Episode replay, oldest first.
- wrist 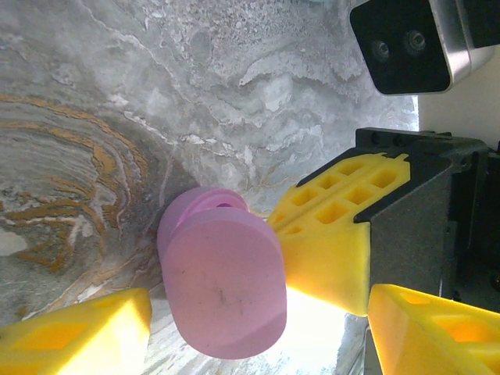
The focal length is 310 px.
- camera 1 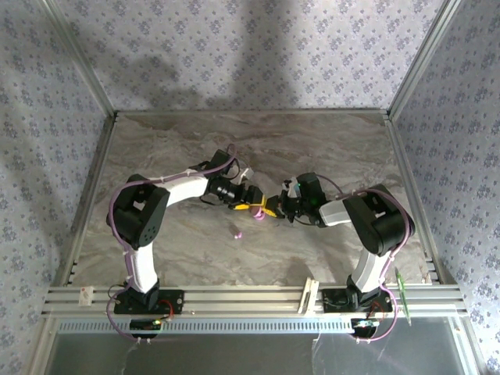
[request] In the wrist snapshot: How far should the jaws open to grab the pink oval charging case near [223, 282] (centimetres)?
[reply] 3.9 cm
